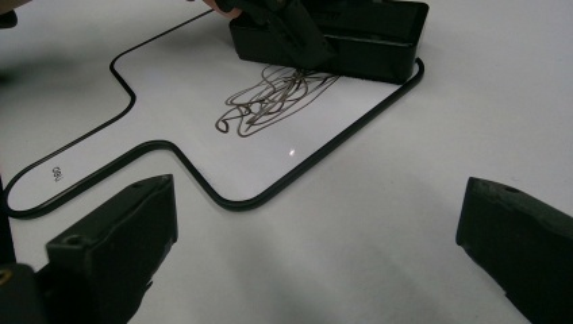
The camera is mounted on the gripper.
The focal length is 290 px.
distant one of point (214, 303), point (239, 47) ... Point (239, 47)
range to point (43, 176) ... 178 mm
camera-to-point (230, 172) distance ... 162 mm
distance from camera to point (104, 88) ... 234 mm
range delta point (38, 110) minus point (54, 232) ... 72 mm
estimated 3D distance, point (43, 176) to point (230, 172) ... 118 mm
